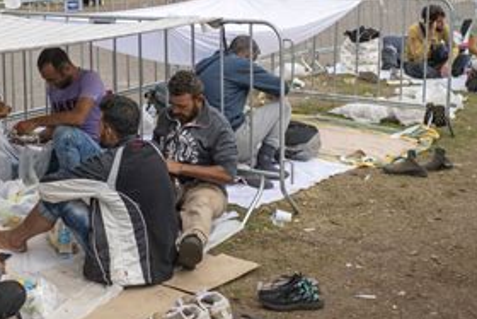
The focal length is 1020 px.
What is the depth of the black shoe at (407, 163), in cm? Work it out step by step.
Edges: (381, 169), (425, 169)
Actual span across the line of sight ≈ 37.2 cm
Span in pixels = 425 - 381 = 44 px
Distance = focal length · actual span / span in pixels = 1020 · 37.2 / 44 = 862.4 cm
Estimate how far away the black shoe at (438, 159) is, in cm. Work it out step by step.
Edges: (424, 165), (453, 165)
Actual span across the line of sight ≈ 25.2 cm
Span in pixels = 453 - 424 = 29 px
Distance = focal length · actual span / span in pixels = 1020 · 25.2 / 29 = 886.3 cm
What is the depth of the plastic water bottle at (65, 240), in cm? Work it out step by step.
Edges: (63, 223), (66, 254)
Actual span across the line of sight ≈ 19.2 cm
Span in pixels = √((66 - 63)² + (254 - 223)²) = 31 px
Distance = focal length · actual span / span in pixels = 1020 · 19.2 / 31 = 631.7 cm
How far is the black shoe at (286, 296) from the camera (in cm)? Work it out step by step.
Edges: (257, 299), (321, 294)
Actual span across the line of sight ≈ 35.6 cm
Span in pixels = √((321 - 257)² + (299 - 294)²) = 64 px
Distance = focal length · actual span / span in pixels = 1020 · 35.6 / 64 = 567.4 cm
